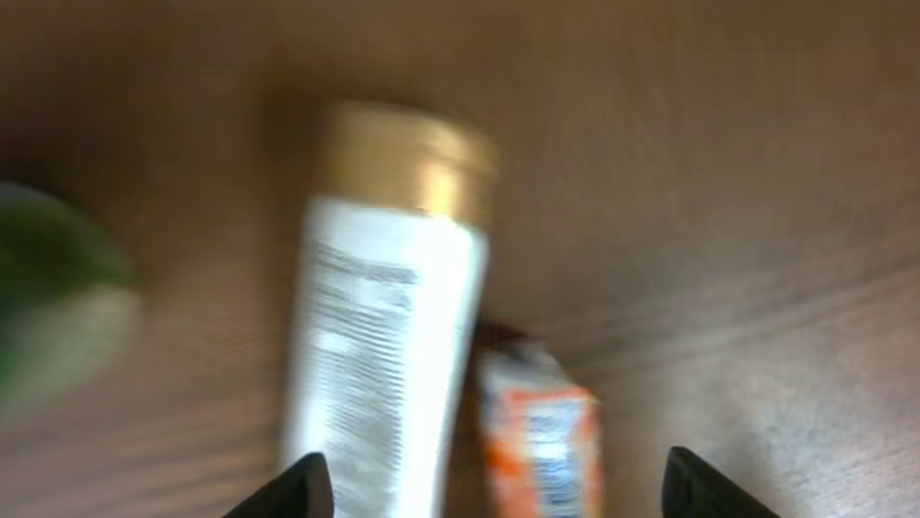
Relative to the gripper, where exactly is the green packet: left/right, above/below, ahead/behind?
Left by 12.0 cm, then up by 1.2 cm, then forward by 5.6 cm
